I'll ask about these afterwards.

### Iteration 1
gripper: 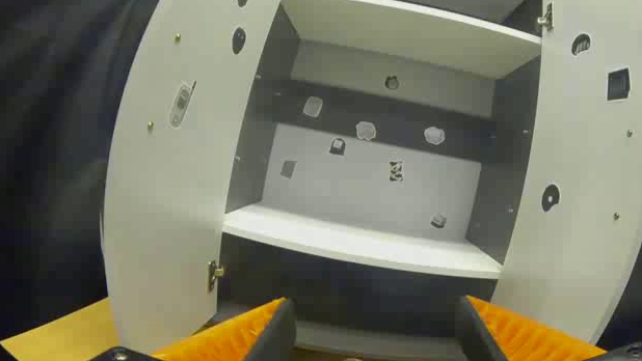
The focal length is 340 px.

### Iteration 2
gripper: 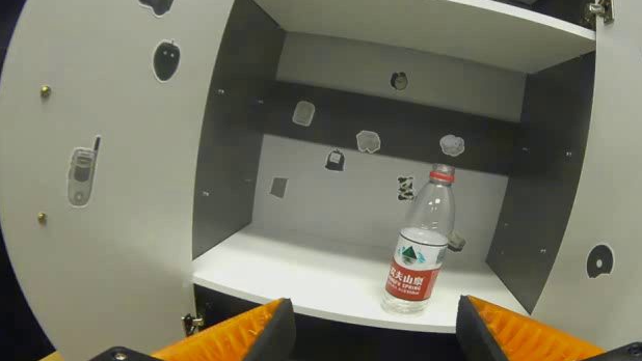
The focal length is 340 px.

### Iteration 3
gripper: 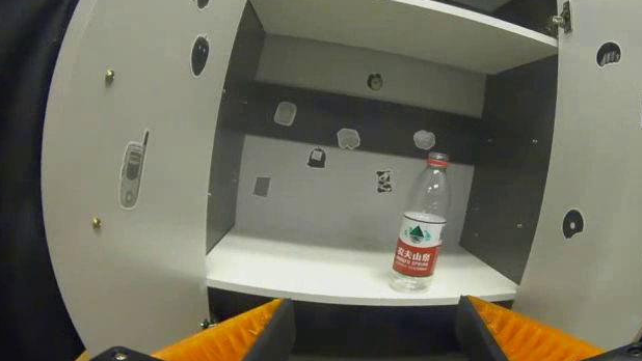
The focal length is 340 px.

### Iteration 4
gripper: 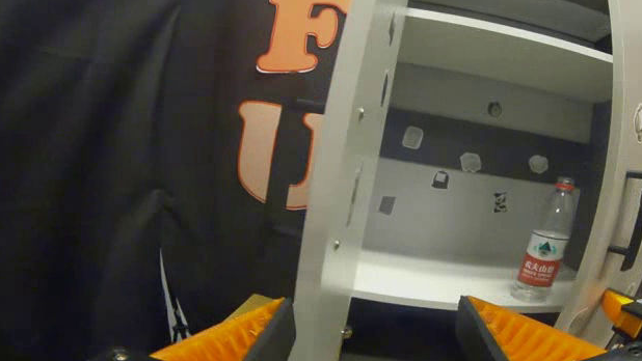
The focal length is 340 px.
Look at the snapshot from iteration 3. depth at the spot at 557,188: 37.7 centimeters
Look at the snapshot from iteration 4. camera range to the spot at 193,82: 87.3 centimeters
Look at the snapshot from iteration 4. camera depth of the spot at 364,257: 60.0 centimeters
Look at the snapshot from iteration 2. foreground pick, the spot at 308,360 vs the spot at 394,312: The spot at 394,312
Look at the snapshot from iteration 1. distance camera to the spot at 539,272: 34.9 centimeters
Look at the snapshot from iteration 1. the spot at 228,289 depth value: 57.5 centimeters
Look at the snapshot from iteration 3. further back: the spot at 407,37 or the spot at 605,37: The spot at 407,37
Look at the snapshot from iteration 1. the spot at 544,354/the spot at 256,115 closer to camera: The spot at 544,354
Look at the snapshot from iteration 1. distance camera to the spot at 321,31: 66.5 centimeters
